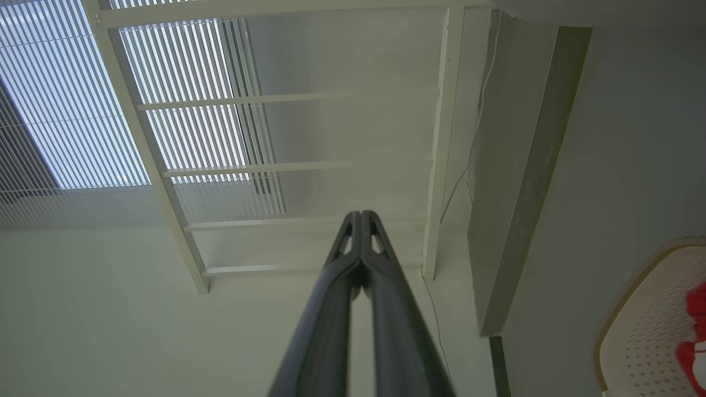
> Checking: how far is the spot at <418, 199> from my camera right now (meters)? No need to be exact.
1.06
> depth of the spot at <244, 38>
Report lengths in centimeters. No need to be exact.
75
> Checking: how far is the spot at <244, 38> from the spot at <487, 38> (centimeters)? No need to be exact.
71
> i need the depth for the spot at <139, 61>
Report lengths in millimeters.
739
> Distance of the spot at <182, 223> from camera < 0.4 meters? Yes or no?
no
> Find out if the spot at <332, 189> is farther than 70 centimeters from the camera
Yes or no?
yes
